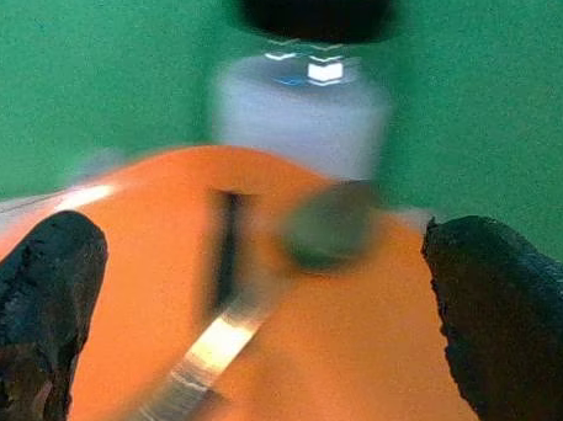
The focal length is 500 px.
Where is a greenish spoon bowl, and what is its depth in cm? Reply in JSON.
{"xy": [330, 222], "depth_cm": 22.0}
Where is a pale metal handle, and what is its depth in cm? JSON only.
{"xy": [187, 376], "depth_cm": 17.0}
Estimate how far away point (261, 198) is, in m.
0.241
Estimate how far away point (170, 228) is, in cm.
22.3
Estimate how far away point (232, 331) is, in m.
0.184
